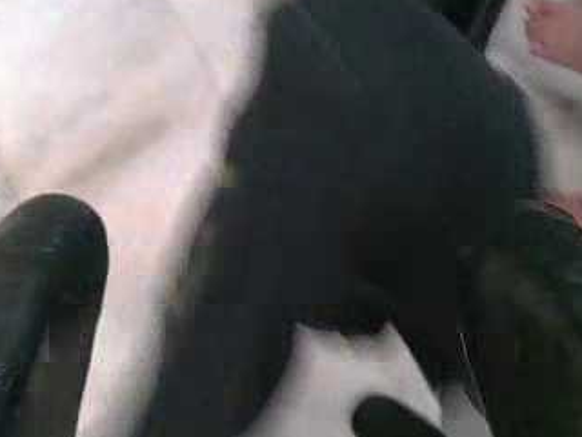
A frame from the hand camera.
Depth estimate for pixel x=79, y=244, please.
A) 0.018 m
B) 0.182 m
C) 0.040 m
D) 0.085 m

D

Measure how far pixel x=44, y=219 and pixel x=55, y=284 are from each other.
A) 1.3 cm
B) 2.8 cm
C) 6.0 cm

A

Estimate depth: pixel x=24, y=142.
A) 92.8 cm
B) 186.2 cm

A

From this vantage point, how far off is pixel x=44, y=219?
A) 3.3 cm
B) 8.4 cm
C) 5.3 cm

B

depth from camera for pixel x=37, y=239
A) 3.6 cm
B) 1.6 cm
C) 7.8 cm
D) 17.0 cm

C

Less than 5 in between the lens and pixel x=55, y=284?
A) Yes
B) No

A

